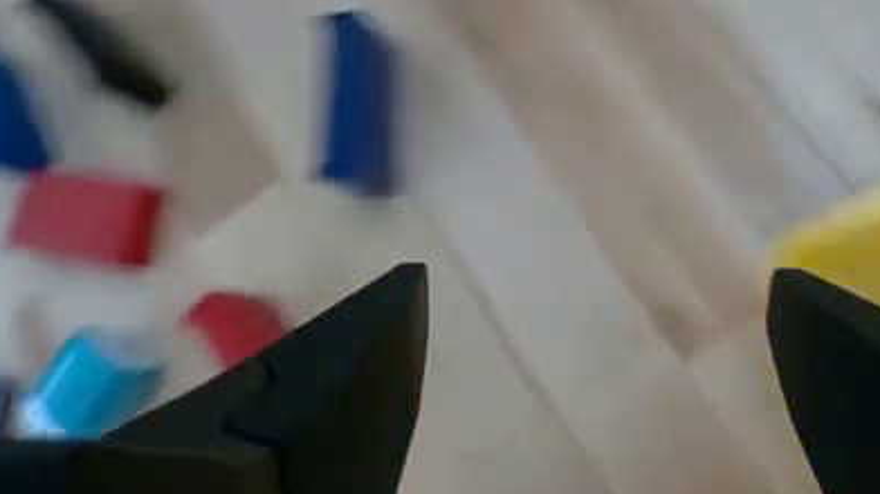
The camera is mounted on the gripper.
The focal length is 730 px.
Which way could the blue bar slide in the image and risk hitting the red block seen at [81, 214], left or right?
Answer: left
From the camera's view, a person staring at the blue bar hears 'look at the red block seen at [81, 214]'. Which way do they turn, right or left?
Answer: left
